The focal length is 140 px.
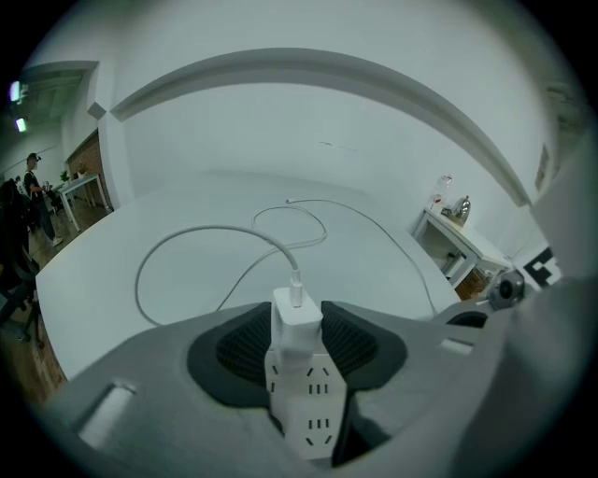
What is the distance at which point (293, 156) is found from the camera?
0.831 metres

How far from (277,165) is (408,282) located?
3.029 ft

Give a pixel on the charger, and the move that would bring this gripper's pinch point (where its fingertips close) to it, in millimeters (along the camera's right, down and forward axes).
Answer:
[297, 327], offset (-8, 5, -30)

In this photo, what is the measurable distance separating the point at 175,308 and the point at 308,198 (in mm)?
499

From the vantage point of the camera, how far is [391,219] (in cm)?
49.4

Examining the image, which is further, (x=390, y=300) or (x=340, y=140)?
(x=340, y=140)

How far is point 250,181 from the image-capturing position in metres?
0.620

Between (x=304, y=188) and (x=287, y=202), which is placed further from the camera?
(x=304, y=188)

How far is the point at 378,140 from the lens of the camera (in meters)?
0.705

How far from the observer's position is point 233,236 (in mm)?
262

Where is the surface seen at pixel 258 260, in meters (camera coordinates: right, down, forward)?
(-0.064, 0.041, 0.221)

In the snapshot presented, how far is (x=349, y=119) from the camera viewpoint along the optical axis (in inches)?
26.35

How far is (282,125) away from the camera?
2.420 ft

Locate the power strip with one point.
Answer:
(313, 411)

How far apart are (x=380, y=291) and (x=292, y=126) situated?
94.6 cm

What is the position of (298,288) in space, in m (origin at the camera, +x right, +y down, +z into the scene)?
(0.000, 0.036, 0.093)

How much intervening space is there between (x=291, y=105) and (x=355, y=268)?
95.5cm

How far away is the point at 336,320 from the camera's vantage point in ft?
0.248

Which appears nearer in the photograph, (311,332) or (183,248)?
(311,332)
